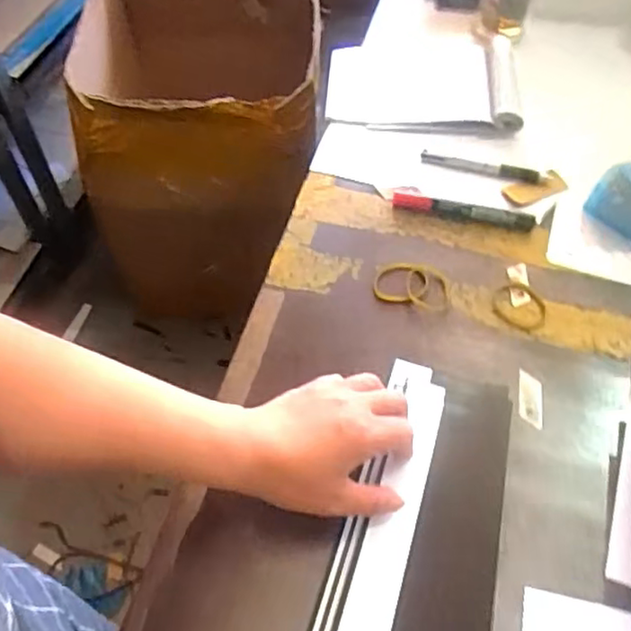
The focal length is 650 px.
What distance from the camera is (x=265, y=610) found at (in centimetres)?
45.1

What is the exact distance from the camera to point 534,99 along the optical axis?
0.836 m

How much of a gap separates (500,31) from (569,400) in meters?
0.518

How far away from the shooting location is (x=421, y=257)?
0.613 meters

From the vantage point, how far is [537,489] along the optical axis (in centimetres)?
48.7

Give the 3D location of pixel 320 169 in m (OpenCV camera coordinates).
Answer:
(0.005, -0.156, 0.691)

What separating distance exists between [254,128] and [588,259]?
0.742 m

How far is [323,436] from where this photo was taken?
42.6cm

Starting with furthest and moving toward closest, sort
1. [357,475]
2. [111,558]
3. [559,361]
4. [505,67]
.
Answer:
[111,558] > [505,67] > [559,361] > [357,475]

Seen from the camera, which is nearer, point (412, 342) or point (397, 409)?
point (397, 409)

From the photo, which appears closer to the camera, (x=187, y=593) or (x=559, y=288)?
(x=187, y=593)

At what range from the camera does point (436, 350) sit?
0.563 m

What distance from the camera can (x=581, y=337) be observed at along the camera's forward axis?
1.859 ft

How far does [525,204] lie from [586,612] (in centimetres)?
37.8

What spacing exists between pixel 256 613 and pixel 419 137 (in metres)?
0.502

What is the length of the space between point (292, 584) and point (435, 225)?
361 mm

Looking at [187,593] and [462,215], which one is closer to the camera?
[187,593]

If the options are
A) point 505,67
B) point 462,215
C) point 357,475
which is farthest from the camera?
point 505,67

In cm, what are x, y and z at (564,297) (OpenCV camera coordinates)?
(22.6, -1.6, 58.9)

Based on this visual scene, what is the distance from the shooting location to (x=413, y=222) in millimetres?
643

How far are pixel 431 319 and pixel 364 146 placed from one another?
0.233 m

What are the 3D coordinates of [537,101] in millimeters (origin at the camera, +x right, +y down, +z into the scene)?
(289, -278, 839)

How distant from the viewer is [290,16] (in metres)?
1.375
